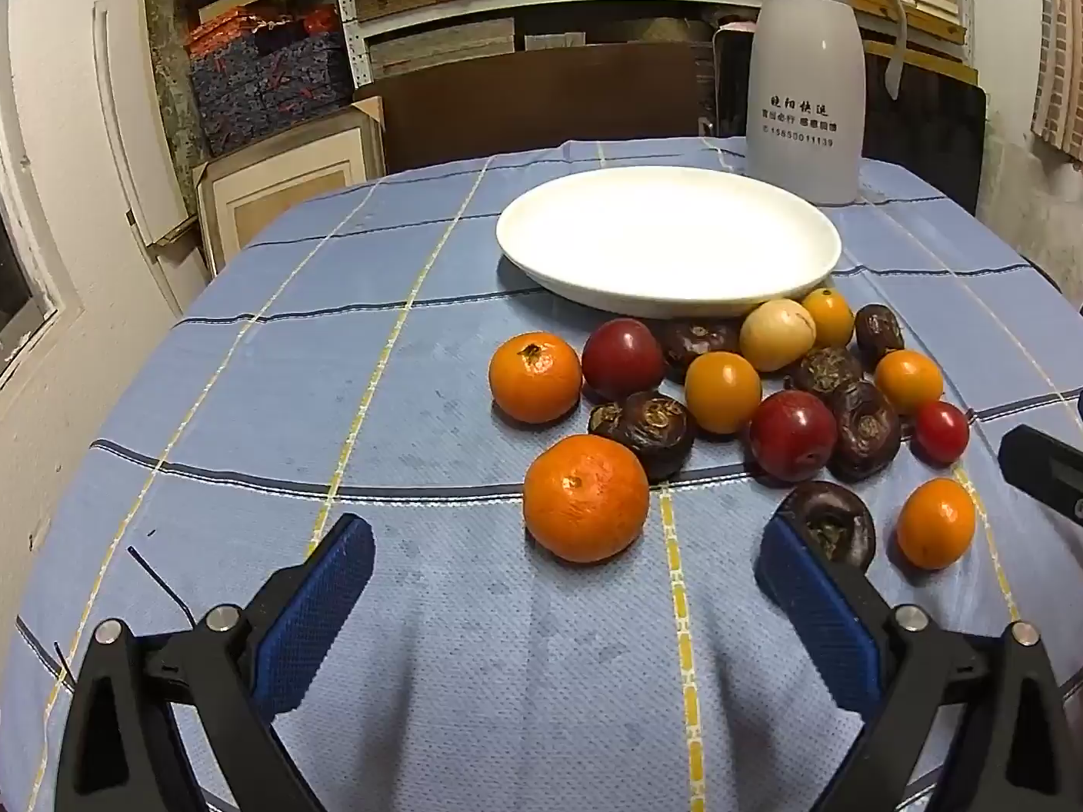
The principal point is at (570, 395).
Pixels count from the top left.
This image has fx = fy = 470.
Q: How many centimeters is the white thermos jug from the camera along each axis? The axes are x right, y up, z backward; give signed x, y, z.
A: 24.0, 31.7, -35.0
